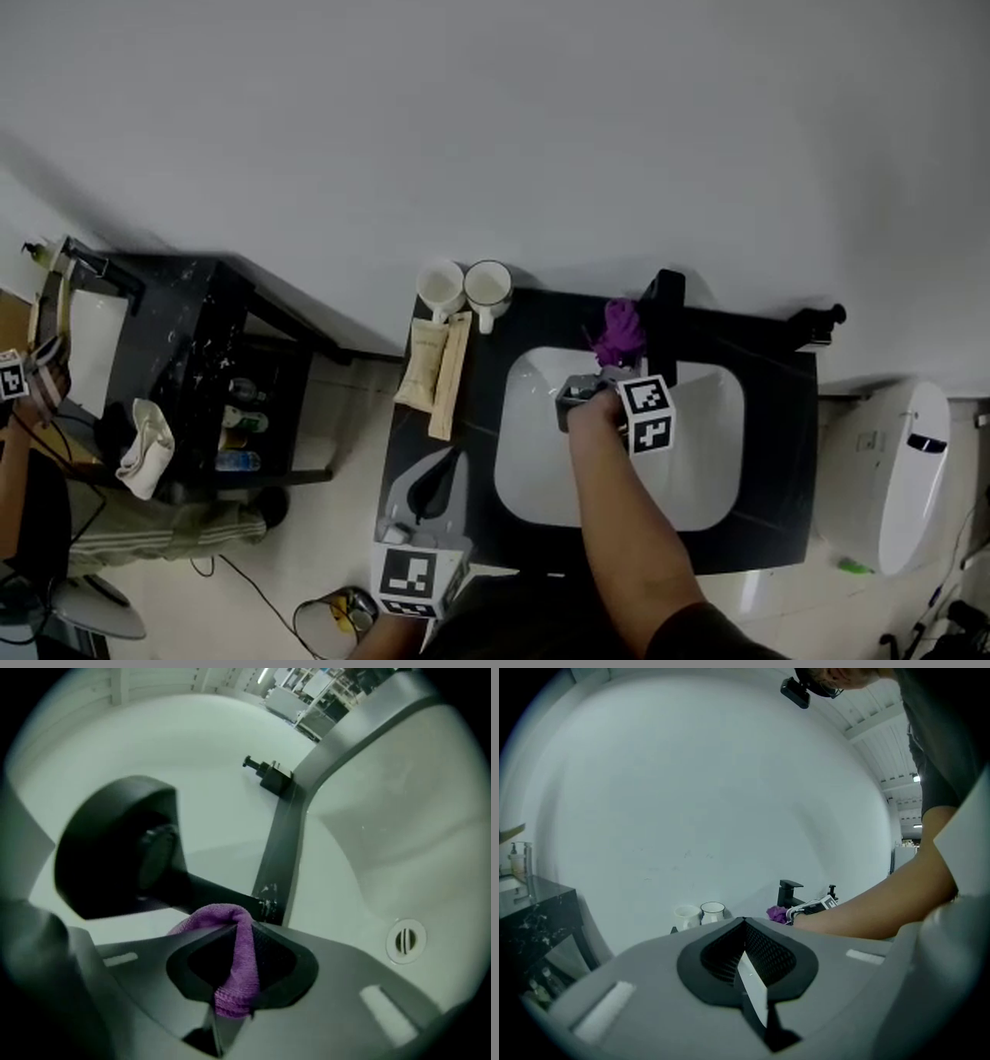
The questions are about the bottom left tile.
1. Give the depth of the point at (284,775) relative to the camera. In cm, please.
25.5 centimetres
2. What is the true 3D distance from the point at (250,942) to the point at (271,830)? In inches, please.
8.8 inches
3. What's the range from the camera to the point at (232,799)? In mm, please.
251 millimetres
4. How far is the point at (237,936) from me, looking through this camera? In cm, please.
9.7 centimetres
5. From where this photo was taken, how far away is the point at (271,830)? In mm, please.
255 millimetres
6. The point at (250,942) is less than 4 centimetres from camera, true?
no
